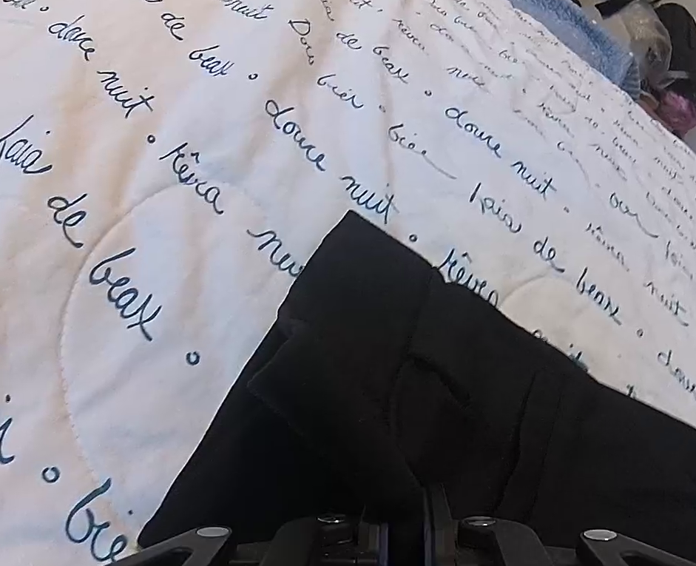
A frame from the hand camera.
Distance from the spot at pixel (556, 305) to the spot at pixel (177, 103)? (Unit: centimeters)

22.2 cm.

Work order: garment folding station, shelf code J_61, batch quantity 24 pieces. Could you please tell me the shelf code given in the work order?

Shelf code J_61

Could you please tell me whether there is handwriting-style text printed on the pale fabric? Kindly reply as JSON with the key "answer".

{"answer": "yes"}

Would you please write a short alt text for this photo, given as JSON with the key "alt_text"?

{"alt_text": "A dark folded garment lying on a pale cover printed with cursive words, with gripper parts at the bottom edge"}

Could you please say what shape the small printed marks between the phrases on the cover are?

They are small round rings.

